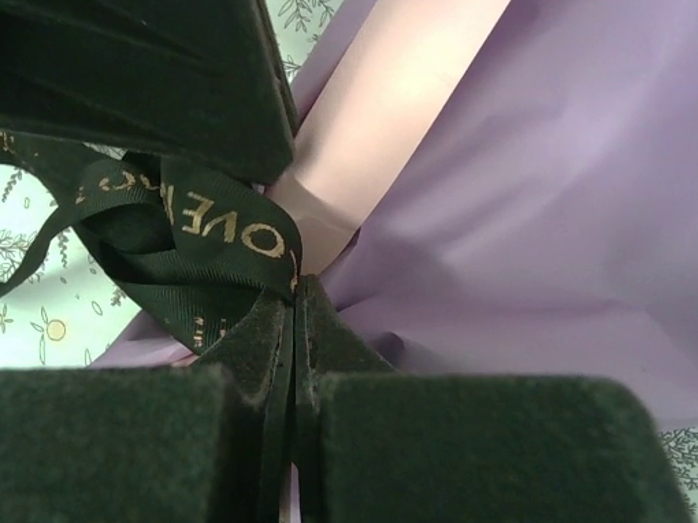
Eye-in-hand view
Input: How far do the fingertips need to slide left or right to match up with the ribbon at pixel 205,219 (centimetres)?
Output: 2.2 cm to the left
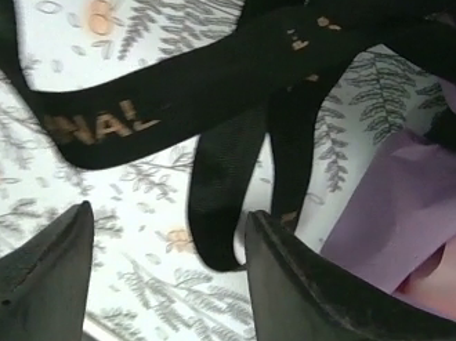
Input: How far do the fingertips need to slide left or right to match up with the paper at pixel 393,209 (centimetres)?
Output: 6.4 cm to the right
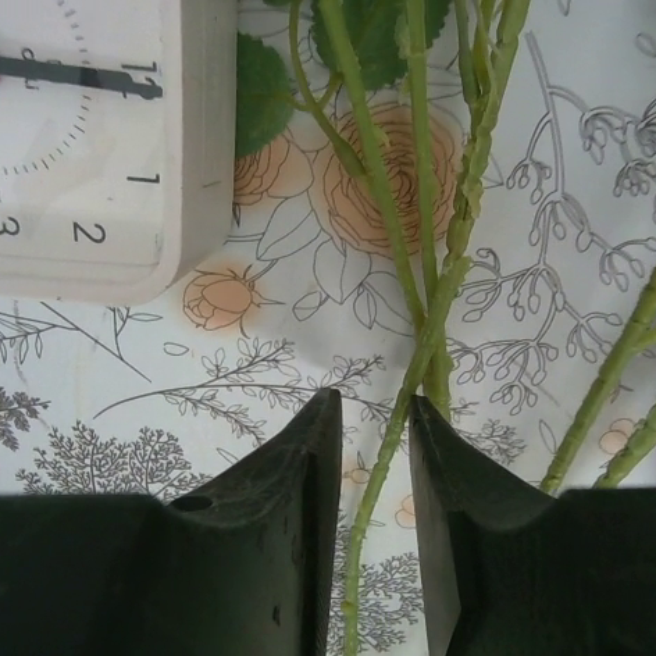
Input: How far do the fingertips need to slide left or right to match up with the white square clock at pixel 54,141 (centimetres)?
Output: 6.2 cm to the left
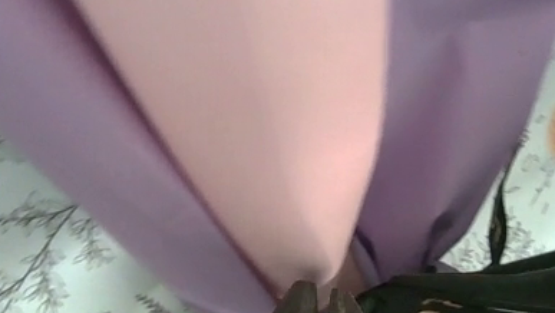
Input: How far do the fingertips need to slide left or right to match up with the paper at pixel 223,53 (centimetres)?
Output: 2.5 cm to the left
